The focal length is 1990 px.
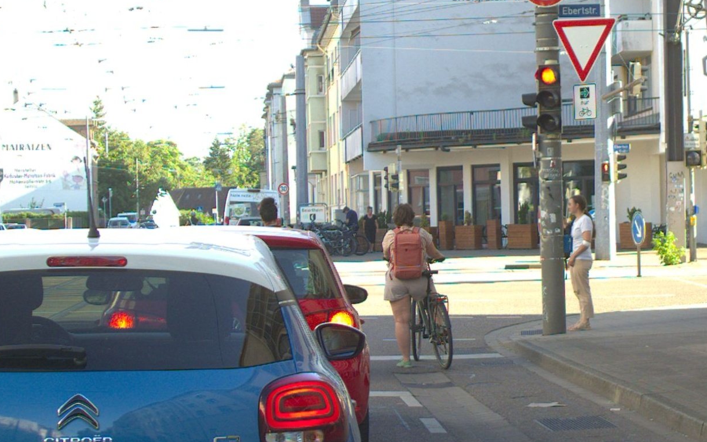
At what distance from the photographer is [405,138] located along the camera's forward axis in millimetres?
73922

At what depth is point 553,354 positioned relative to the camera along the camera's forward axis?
2039 cm

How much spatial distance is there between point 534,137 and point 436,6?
9886 mm

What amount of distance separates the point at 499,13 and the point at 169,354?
6916 centimetres

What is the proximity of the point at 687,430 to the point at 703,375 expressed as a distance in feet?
9.60

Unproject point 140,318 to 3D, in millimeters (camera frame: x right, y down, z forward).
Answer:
(-612, 277, 5708)

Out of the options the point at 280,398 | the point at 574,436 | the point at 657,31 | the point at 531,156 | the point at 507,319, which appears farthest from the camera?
the point at 531,156

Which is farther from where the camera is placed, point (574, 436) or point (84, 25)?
point (84, 25)

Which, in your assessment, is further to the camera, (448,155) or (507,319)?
(448,155)

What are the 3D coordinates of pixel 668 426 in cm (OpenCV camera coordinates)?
(226, 146, 1424)

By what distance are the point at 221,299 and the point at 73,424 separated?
679mm

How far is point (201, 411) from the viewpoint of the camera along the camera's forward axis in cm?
565

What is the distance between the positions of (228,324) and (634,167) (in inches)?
2094

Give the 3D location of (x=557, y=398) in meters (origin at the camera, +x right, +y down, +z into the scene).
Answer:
(1.71, 1.48, 16.68)

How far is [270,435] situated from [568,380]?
42.5ft

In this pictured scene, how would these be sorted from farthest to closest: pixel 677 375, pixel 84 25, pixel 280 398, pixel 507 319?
pixel 84 25 > pixel 507 319 > pixel 677 375 > pixel 280 398

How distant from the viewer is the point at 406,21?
74.1 metres

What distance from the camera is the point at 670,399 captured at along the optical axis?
14755 mm

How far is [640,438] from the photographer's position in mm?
13465

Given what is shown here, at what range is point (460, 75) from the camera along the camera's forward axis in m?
74.0

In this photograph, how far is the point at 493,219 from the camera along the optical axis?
237 feet

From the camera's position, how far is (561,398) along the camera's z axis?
16.6m
